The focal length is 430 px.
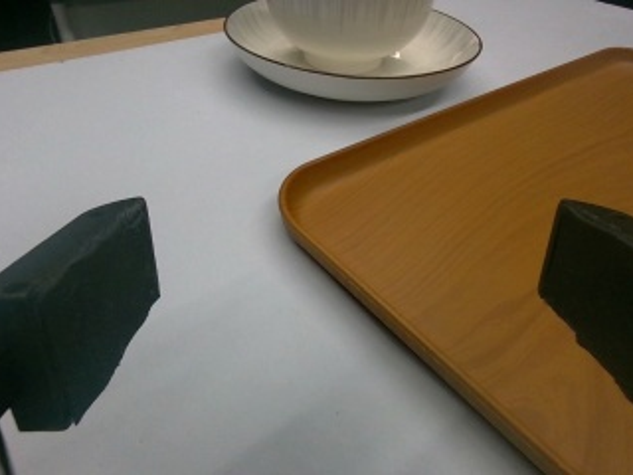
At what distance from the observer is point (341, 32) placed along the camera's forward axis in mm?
255

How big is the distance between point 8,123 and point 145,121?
0.235 feet

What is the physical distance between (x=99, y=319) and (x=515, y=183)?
8.18 inches

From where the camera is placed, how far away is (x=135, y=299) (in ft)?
0.258

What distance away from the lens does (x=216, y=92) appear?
0.944 feet

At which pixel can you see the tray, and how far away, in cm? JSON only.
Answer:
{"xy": [493, 198], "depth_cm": 20.7}

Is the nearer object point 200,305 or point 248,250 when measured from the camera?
point 200,305

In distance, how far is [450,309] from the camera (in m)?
0.155

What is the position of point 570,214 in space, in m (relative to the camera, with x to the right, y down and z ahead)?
(0.050, -0.004, 0.084)

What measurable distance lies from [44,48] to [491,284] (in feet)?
1.362

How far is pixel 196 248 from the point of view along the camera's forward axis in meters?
0.173

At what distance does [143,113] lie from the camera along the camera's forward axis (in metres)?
0.256

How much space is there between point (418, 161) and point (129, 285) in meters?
0.182

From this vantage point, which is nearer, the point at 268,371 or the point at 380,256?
the point at 268,371

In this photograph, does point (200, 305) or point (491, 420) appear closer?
point (491, 420)

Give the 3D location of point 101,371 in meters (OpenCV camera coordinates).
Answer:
(-0.034, 0.021, 0.069)

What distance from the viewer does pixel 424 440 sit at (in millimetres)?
121

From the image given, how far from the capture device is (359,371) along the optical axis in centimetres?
13.6
